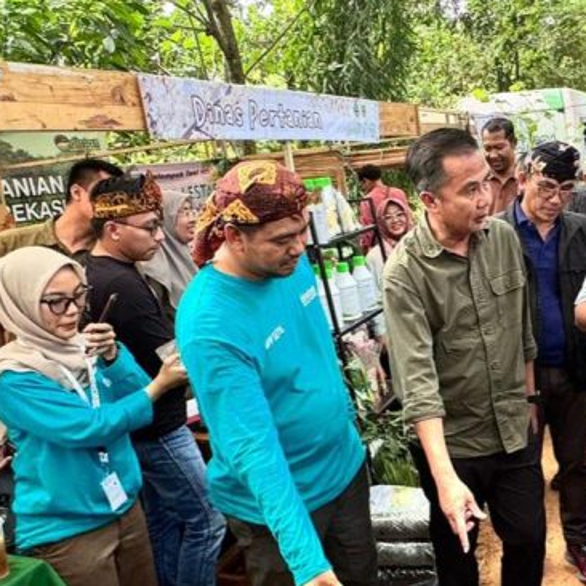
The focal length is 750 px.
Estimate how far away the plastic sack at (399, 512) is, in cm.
348.2
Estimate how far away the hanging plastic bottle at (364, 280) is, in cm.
427.0
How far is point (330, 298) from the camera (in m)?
3.939
